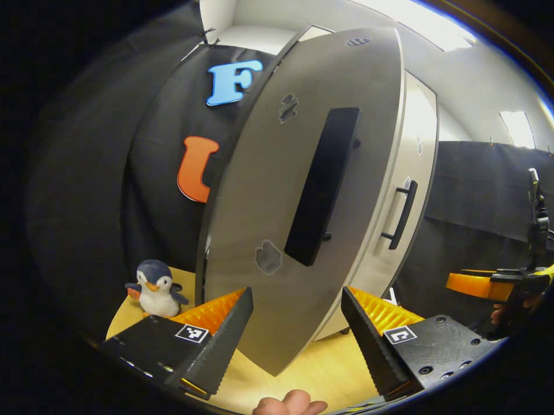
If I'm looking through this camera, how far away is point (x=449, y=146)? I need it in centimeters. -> approximately 85.9 cm
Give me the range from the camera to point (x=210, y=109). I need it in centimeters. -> approximately 77.6 cm
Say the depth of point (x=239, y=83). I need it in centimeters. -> approximately 77.0 cm
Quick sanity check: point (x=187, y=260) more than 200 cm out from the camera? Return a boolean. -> false
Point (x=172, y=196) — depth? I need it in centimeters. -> approximately 81.8 cm
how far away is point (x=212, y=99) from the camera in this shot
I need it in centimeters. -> approximately 76.4 cm
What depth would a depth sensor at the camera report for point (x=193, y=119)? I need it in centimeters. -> approximately 76.2 cm
